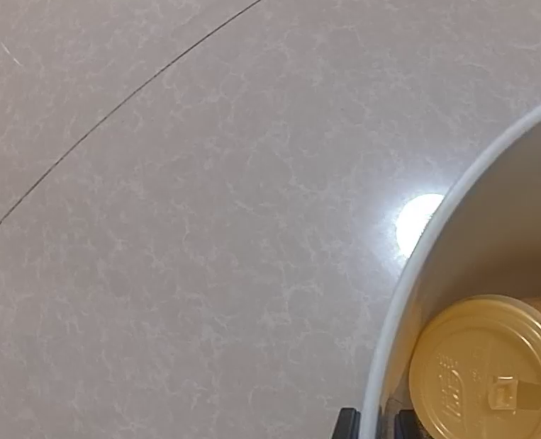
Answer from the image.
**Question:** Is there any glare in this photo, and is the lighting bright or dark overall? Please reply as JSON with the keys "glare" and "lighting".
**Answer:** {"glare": true, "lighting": "bright"}

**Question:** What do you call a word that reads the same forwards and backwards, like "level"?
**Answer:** A palindrome

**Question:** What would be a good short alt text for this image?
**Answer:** Looking down at a shiny marbled floor and part of a round bin with a plastic lid inside.

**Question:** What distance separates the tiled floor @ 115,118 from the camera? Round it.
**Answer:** approximately 48 centimeters

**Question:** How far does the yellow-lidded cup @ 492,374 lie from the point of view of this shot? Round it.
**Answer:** approximately 21 centimeters

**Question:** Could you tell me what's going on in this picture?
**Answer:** A pale-rimmed, rounded container stands on a glossy, marbled beige floor, with a round yellowish lid like a takeaway cup's visible inside it.

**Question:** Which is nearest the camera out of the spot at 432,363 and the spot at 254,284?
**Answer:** the spot at 432,363

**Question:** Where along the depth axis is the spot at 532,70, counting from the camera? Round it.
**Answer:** approximately 41 centimeters

